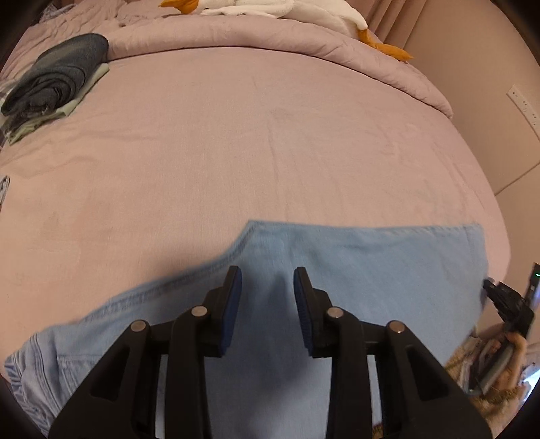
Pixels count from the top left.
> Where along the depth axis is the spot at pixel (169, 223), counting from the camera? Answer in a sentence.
The camera is 16.4 centimetres from the spot at pixel (169, 223).
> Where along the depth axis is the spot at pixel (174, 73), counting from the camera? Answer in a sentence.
The camera is 27.3 centimetres from the spot at pixel (174, 73).
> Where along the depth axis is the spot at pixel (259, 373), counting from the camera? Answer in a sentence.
The camera is 12.7 centimetres from the spot at pixel (259, 373).
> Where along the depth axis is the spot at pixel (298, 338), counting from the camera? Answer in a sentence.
The camera is 14.5 centimetres from the spot at pixel (298, 338).
